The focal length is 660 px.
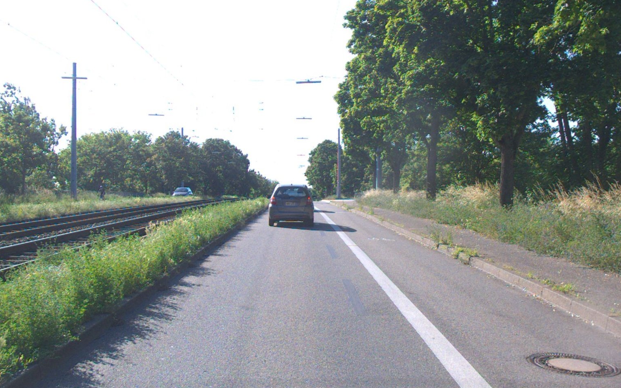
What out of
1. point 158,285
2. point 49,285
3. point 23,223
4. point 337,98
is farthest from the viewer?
point 337,98

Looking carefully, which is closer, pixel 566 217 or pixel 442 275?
pixel 442 275

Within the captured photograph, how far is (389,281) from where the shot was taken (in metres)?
10.4

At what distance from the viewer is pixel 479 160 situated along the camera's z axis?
45323 mm

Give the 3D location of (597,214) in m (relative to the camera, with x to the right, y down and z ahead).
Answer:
(5.72, 0.39, 13.11)

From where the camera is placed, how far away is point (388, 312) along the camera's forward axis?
7907 millimetres

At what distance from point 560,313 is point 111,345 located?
210 inches

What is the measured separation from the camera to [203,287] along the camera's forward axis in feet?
31.4

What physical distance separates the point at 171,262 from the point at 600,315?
6.49 metres

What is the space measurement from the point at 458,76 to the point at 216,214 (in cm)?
862

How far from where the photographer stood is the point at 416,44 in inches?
784

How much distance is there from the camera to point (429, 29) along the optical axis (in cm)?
1939

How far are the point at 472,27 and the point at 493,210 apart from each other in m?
5.59

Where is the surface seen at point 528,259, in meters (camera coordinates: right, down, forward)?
(4.15, 1.18, 12.54)

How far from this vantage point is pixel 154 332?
22.2 feet

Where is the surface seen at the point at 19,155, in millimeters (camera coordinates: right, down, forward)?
(-19292, -2449, 43790)

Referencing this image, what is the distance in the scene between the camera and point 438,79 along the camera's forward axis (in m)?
21.0

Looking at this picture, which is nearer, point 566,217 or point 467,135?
point 566,217

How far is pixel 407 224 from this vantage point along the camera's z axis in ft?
75.9

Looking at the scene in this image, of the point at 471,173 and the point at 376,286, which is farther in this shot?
the point at 471,173

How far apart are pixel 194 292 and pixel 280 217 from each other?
46.1ft

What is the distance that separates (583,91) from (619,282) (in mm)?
8592

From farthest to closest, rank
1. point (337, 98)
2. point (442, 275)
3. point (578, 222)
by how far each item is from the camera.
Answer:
1. point (337, 98)
2. point (578, 222)
3. point (442, 275)
